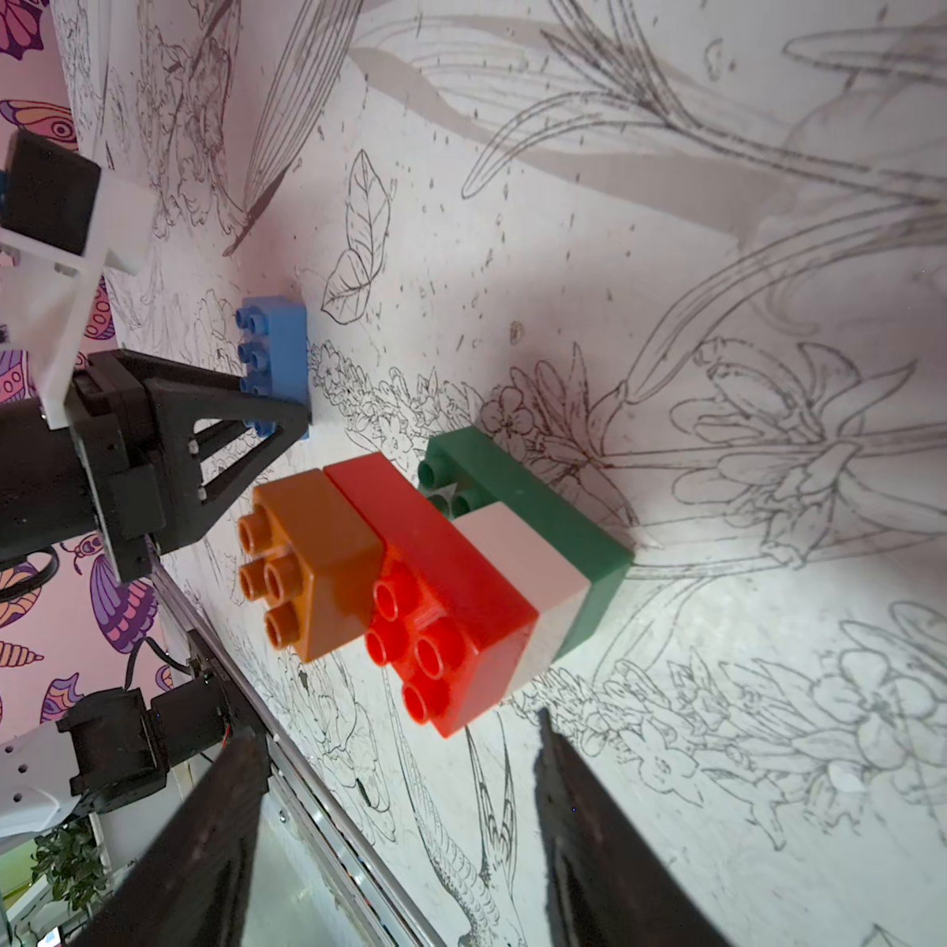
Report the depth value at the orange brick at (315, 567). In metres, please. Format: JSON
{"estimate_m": 0.118}
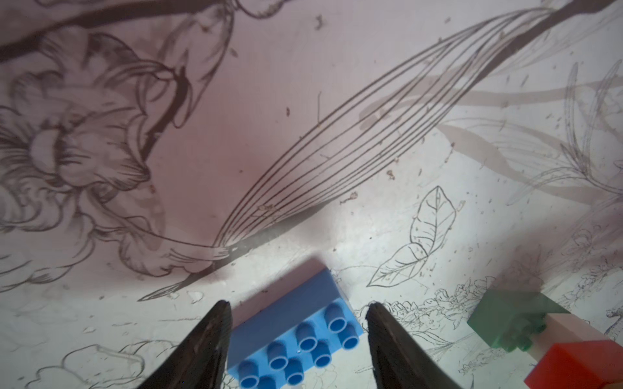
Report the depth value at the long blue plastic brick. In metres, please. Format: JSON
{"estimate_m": 0.103}
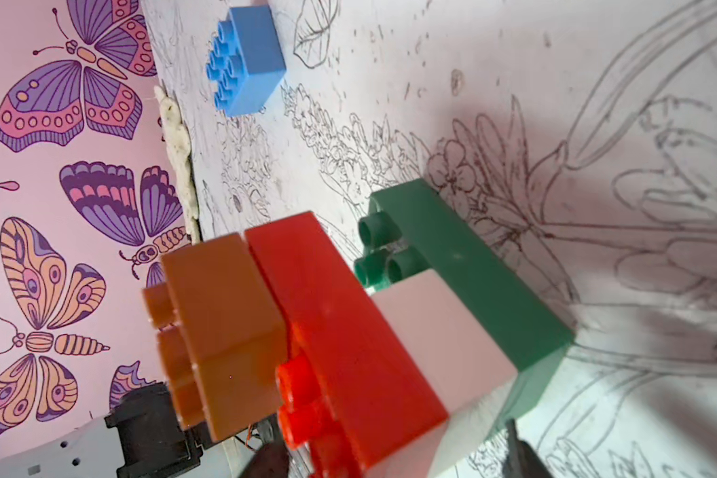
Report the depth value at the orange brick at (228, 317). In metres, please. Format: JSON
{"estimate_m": 0.100}
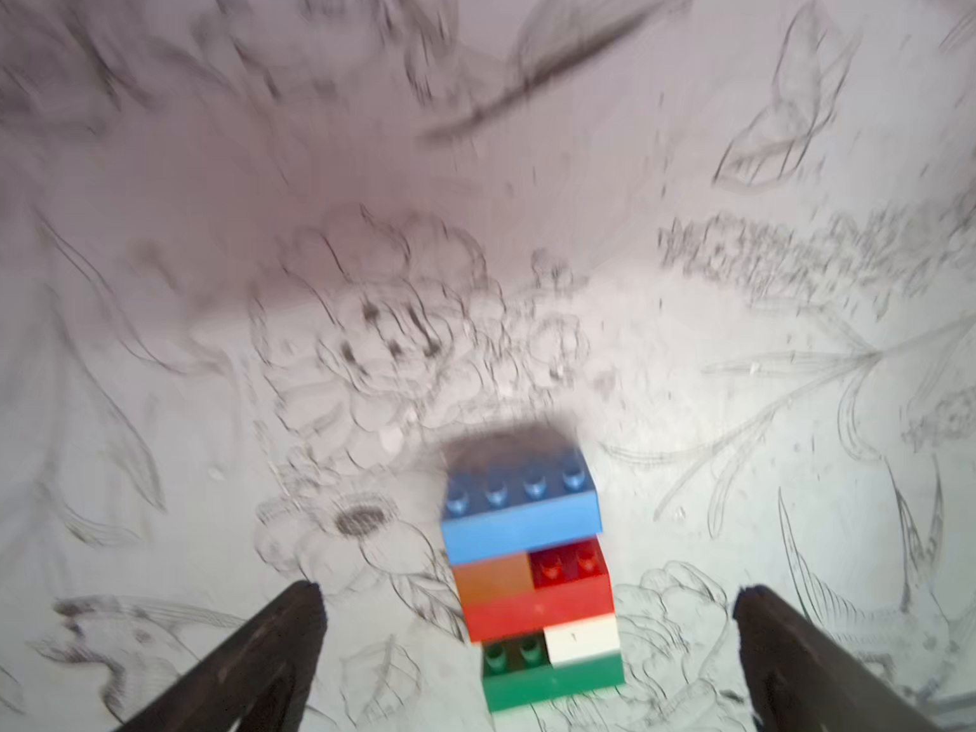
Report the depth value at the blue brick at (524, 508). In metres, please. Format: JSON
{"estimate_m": 0.169}
